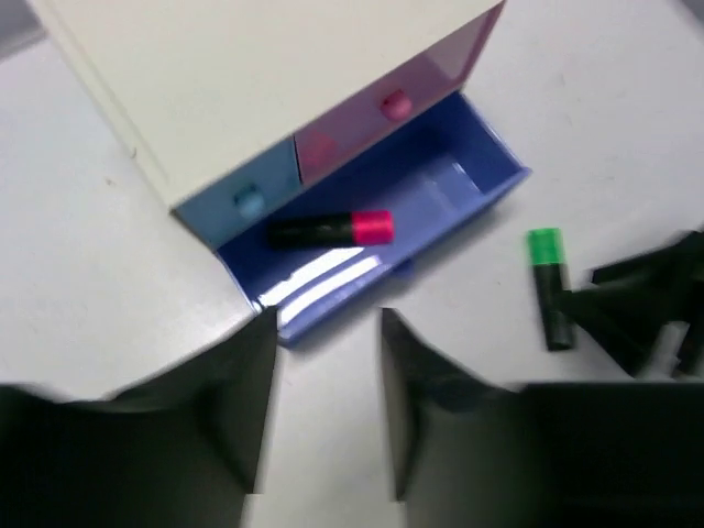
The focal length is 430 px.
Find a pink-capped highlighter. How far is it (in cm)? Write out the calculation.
Location: (330, 229)
Edges: (267, 235), (393, 226)
Apparent size = √((393 − 267)² + (235 − 226)²) = 126 px
True size ≈ 10.6 cm
Depth = focal length × true size / apparent size = 430 × 10.6 / 126 = 36.2 cm
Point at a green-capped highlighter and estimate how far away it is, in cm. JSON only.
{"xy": [548, 288], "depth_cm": 36.0}
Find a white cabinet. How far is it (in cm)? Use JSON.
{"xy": [253, 77], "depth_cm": 23.5}
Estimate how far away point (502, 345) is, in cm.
36.3
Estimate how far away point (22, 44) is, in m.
0.419
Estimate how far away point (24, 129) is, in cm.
39.7
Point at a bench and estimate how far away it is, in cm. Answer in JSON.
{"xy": [110, 287], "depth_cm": 36.6}
